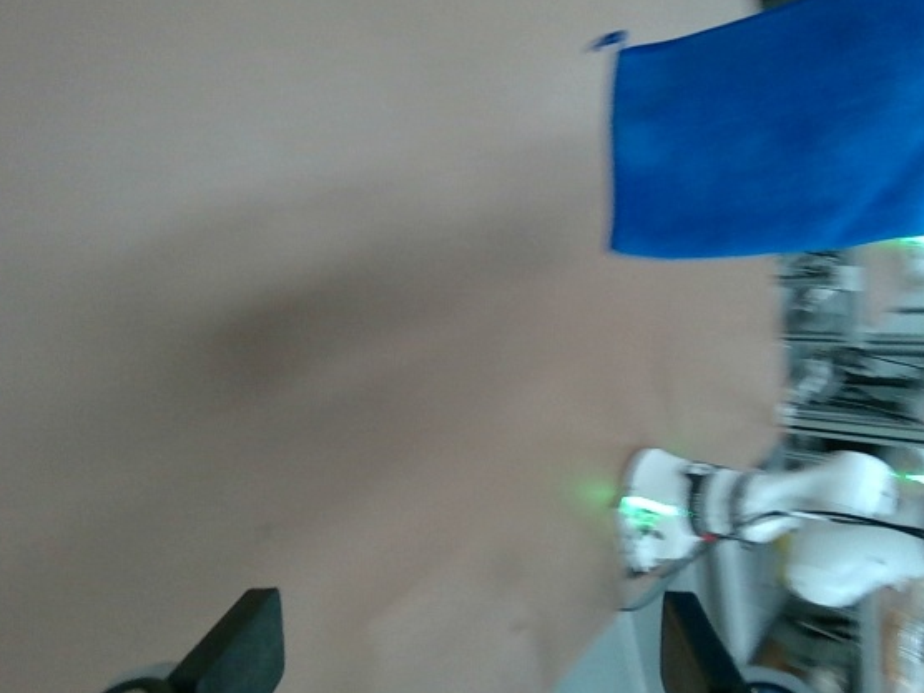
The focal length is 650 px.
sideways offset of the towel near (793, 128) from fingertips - 19 centimetres to the right
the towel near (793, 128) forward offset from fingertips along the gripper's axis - 28 centimetres
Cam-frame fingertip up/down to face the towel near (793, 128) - up
